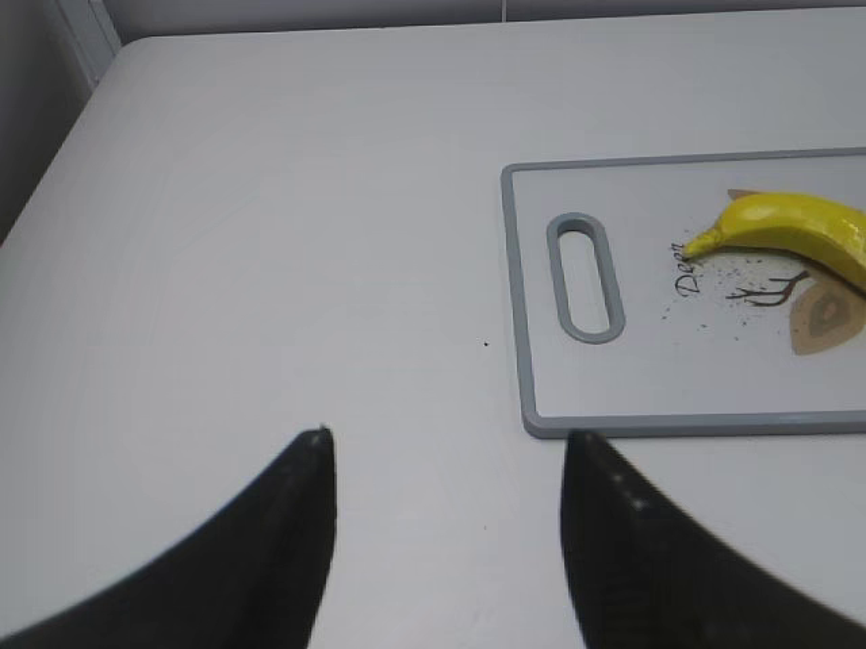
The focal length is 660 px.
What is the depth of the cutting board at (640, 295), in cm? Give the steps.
True span ≈ 18.8 cm
Edge pixels: (512, 299), (819, 291)
Apparent span = √((819 − 512)² + (299 − 291)²) = 307 px
Distance = focal length × true span ÷ apparent span = 660 × 18.8 ÷ 307 = 40.4 cm
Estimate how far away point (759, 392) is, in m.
0.373
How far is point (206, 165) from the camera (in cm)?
53.3
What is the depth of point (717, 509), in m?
0.339
